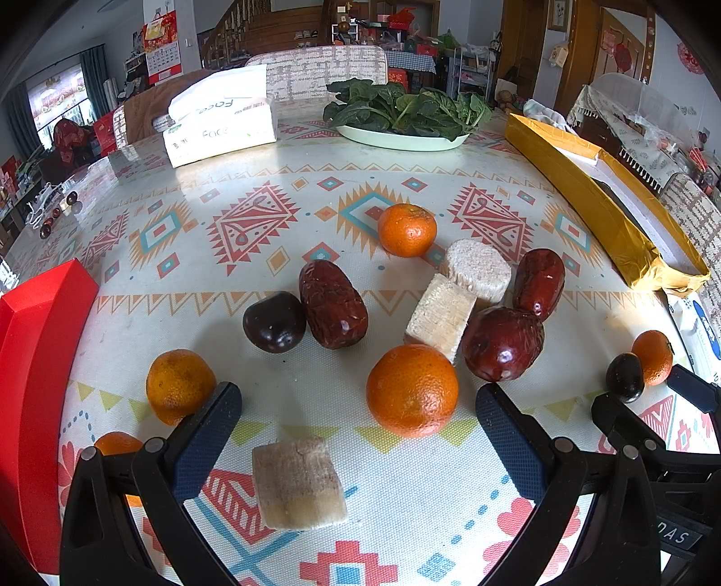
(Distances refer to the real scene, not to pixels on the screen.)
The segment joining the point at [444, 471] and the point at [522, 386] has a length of 5.6 centimetres.
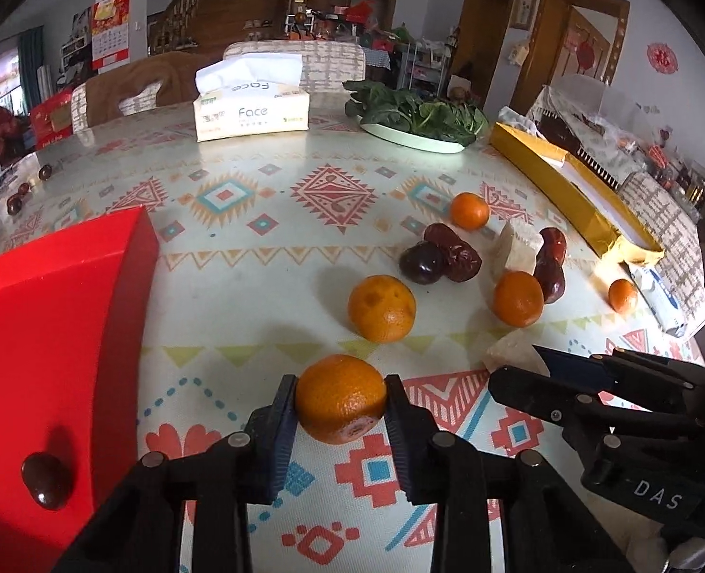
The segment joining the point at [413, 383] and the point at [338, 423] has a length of 5.4 centimetres.
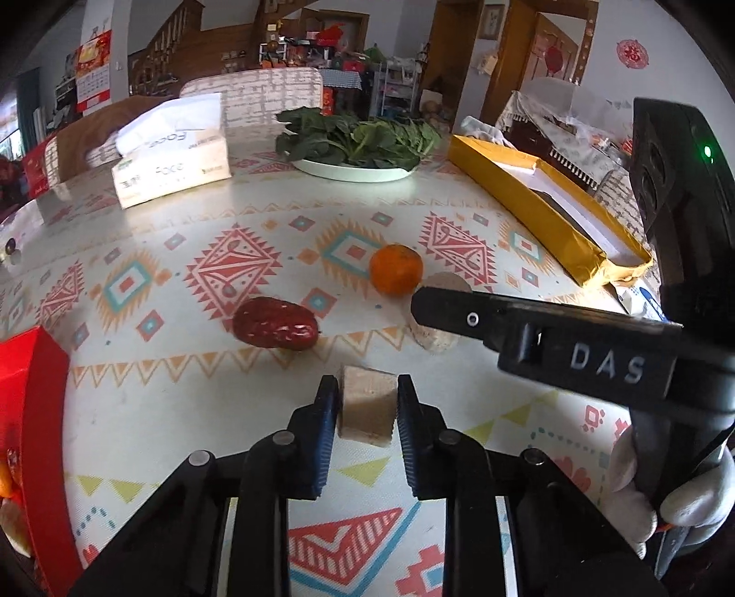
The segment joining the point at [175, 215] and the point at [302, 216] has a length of 13.0 centimetres.
